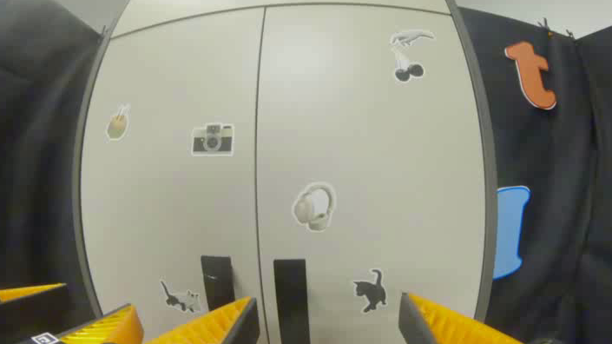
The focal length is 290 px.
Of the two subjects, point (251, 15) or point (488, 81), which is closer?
point (251, 15)

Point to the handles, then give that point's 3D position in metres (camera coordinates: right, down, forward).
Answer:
[292, 310], at (-0.016, 0.152, 0.239)

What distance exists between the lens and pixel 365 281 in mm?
240

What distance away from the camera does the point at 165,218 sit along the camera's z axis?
0.261m

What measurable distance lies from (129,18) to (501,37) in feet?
2.978

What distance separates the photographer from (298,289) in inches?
9.48

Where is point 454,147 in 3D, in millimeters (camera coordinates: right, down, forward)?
(148, -30, 250)

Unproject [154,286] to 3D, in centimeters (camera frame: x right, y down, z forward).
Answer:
(-17.4, 14.1, 25.4)

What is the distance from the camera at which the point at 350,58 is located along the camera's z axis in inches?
10.57

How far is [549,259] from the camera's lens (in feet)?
1.748

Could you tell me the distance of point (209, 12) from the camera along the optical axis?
291mm

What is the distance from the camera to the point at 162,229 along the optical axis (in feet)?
0.853

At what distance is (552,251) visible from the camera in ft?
1.759

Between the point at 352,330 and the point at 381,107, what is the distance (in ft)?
0.841

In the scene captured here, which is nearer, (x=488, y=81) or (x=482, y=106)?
(x=482, y=106)

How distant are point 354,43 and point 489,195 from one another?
23.4cm

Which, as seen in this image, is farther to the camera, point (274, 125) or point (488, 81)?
point (488, 81)

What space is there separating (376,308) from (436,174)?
0.532 ft
